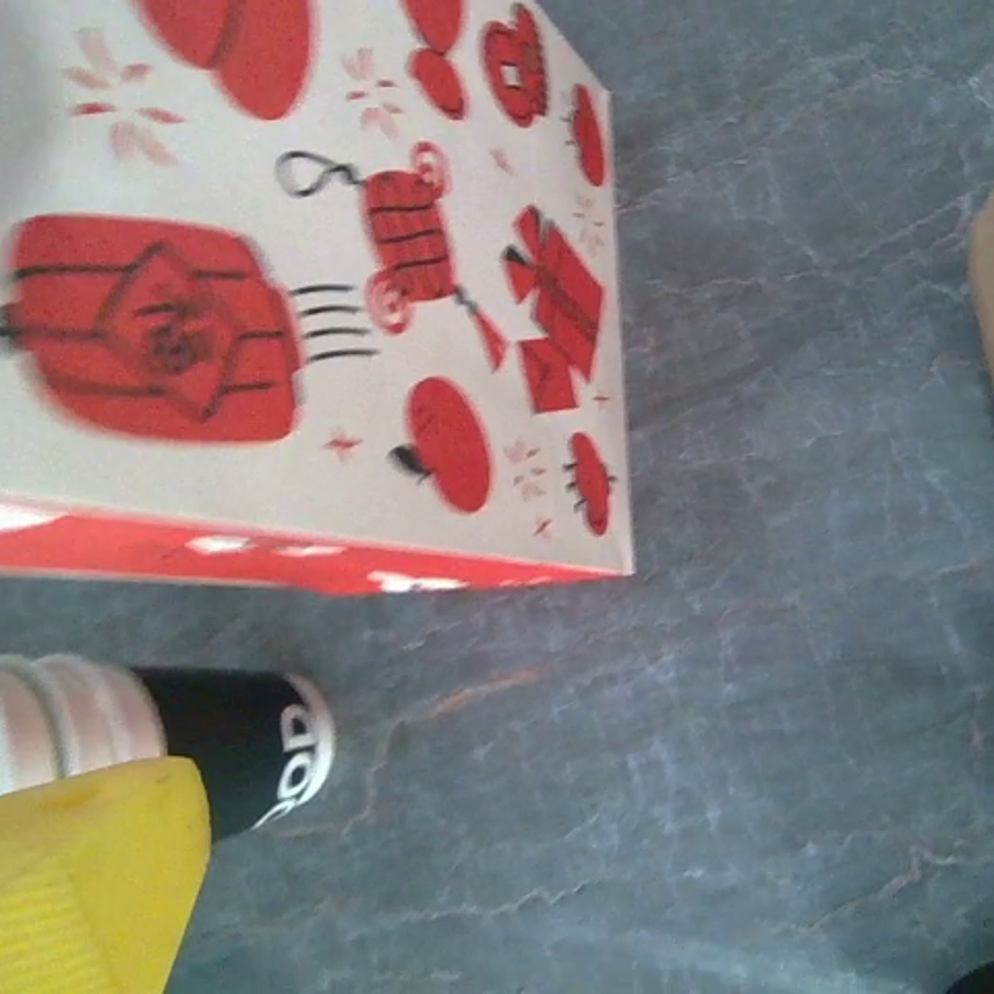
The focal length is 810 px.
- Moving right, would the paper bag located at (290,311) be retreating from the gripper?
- no
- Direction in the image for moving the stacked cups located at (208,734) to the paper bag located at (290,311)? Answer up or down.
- up
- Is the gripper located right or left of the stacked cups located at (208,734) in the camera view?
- right
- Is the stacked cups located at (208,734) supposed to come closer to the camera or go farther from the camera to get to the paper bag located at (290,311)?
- closer
